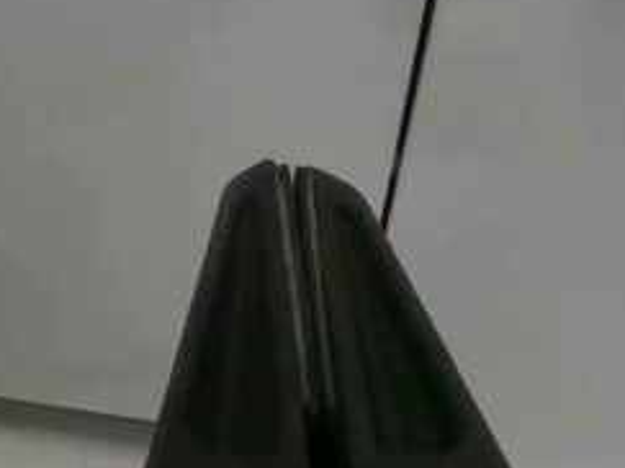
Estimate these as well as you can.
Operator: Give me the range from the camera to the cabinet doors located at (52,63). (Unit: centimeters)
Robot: 36.4 cm.
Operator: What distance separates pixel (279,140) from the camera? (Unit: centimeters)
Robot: 39.2 cm.
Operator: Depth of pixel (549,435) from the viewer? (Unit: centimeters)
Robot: 59.7 cm.
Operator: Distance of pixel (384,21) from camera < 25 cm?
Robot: No.
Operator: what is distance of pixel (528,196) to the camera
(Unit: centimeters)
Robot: 40.7 cm.
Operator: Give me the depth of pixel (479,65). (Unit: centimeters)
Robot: 34.7 cm.
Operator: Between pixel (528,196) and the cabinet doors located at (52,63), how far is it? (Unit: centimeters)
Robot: 22.9 cm.
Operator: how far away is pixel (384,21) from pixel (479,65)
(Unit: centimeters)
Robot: 4.4 cm.
